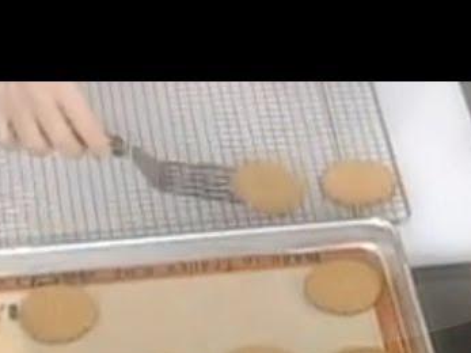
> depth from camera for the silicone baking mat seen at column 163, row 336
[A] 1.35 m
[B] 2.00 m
B
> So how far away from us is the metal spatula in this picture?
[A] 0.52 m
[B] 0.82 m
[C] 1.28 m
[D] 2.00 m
D
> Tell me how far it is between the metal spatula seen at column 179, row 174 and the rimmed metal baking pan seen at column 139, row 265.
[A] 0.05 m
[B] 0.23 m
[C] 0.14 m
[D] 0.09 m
D
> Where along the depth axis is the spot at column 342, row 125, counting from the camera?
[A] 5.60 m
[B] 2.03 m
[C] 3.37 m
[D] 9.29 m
B
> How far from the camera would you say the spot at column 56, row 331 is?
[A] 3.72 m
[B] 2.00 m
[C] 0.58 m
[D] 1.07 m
B
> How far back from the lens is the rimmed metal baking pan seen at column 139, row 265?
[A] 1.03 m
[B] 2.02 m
B
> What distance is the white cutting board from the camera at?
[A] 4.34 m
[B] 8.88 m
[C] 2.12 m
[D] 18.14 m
C
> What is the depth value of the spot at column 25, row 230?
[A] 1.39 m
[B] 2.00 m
B
